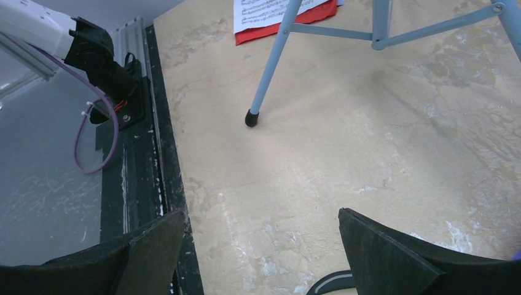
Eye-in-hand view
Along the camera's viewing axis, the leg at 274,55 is 33.4 cm out.
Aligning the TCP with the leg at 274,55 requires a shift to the right.
